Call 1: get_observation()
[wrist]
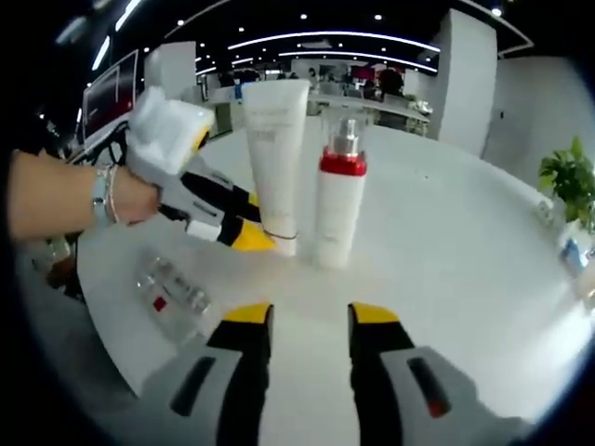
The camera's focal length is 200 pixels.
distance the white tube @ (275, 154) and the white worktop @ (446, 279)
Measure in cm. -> around 25.3 centimeters
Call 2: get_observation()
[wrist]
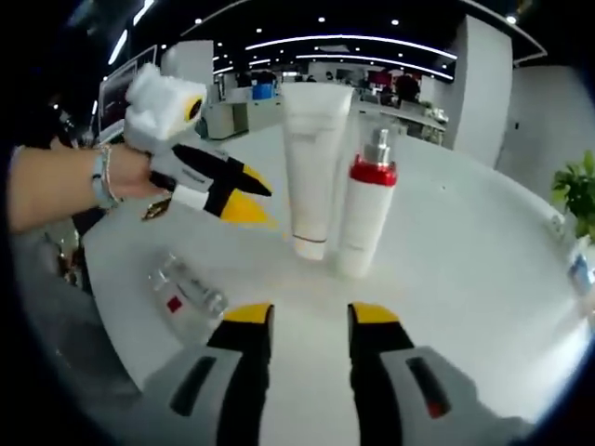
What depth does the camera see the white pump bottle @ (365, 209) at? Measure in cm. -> around 14.9 centimeters
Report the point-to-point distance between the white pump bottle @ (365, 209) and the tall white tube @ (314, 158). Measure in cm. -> around 5.9 centimeters
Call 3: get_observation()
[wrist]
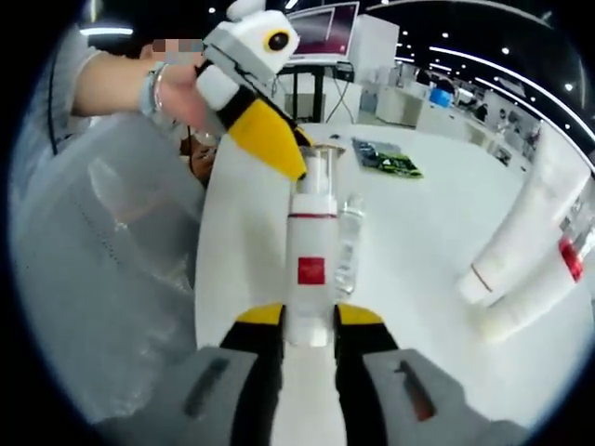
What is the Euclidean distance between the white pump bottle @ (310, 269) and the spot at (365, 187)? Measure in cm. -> around 20.6 centimeters
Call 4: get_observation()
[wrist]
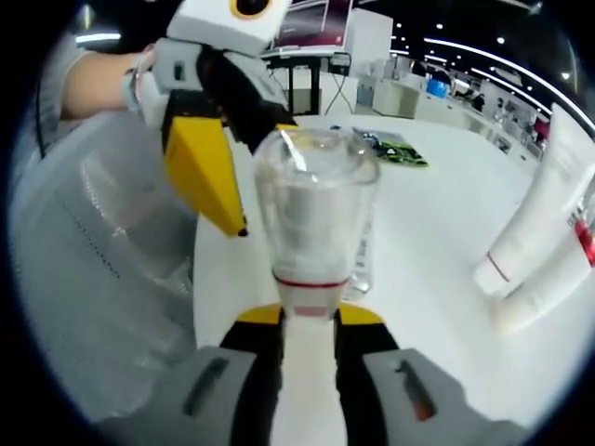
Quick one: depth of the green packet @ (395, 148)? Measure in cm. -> around 32.7 centimeters
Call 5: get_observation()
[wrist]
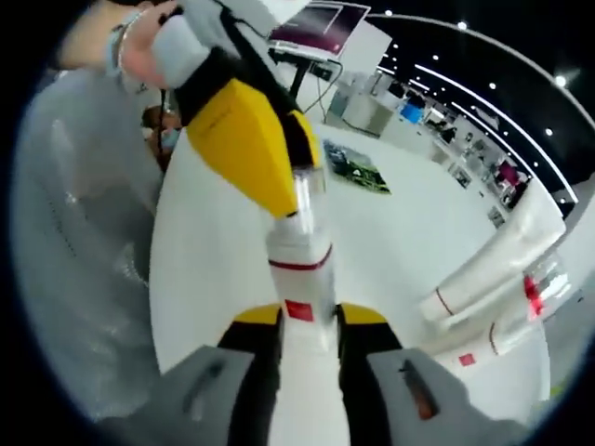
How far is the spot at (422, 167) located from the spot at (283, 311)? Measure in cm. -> around 70.4 centimeters
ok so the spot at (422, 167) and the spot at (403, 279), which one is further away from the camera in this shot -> the spot at (422, 167)
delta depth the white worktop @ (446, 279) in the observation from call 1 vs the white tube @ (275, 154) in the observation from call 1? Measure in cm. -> around 4.7 centimeters
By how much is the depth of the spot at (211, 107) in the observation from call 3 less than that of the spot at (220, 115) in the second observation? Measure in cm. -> 294.9 centimeters
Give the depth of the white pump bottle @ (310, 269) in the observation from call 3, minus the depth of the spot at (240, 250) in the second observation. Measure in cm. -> -13.9 centimeters
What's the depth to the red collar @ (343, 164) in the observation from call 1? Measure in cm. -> around 13.8 centimeters
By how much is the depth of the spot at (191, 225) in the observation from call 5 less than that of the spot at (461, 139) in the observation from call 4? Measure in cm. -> 31.4 centimeters
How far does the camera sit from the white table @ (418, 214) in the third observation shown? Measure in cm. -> around 24.0 centimeters
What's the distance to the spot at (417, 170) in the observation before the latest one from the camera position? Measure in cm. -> around 28.1 centimeters
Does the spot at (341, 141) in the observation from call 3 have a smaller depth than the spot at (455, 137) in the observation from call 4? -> yes
